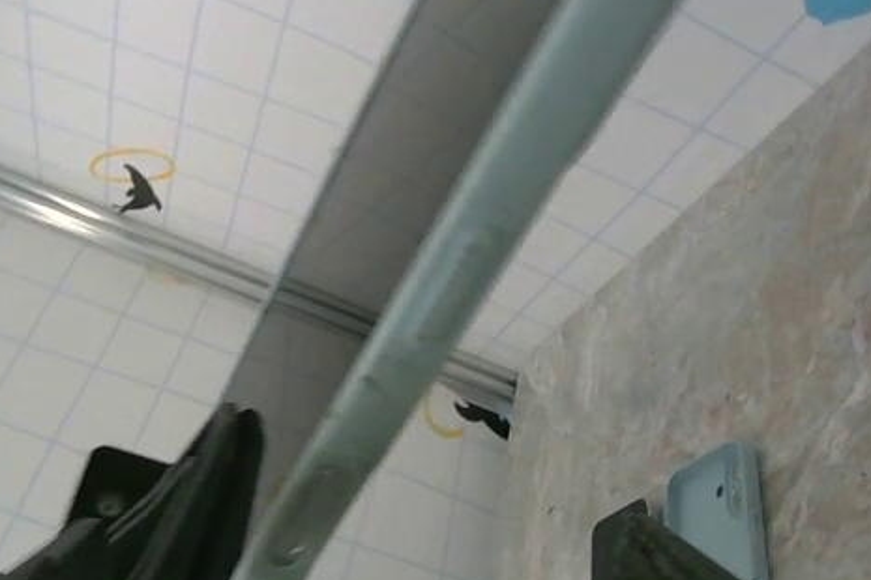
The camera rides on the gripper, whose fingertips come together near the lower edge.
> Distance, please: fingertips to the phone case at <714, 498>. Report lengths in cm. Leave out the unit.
42.2
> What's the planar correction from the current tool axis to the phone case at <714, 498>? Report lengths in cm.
right: 21.6 / down: 23.4
